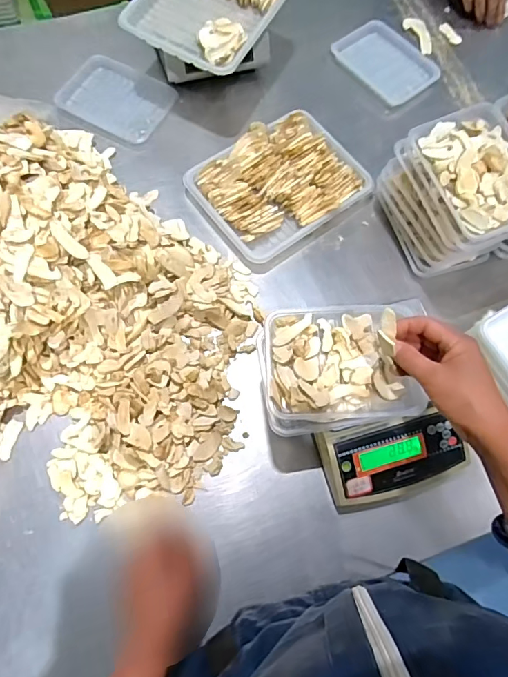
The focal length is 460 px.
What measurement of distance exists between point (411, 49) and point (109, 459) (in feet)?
3.049

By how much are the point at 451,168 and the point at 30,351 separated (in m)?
0.600

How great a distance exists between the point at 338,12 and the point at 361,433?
2.909ft

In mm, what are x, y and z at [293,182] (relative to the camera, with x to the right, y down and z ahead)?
(65, -255, 746)

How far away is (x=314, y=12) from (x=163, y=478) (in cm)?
97.0

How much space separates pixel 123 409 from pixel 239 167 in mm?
429

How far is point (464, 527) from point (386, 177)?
51.1 cm

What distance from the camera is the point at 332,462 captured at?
57.5 cm

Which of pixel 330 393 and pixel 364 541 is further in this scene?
pixel 364 541

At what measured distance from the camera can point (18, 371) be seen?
590 mm

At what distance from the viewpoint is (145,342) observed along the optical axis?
0.661m

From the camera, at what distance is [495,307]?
73.1cm

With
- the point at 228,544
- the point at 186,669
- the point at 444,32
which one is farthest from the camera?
the point at 444,32

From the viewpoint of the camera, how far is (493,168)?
60.1 centimetres

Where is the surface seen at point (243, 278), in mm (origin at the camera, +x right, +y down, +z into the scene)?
(-17, -93, 710)

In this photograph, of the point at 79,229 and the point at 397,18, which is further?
the point at 397,18

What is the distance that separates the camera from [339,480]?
57.8cm

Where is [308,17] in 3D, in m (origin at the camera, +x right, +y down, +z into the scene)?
(0.113, -0.670, 0.952)

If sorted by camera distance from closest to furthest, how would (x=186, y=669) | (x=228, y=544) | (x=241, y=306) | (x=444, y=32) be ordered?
(x=186, y=669), (x=228, y=544), (x=241, y=306), (x=444, y=32)

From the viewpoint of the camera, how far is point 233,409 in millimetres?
644

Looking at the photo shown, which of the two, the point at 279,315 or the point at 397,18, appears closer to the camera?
the point at 279,315

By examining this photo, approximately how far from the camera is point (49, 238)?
58.5 centimetres

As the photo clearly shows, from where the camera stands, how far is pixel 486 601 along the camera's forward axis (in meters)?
0.569
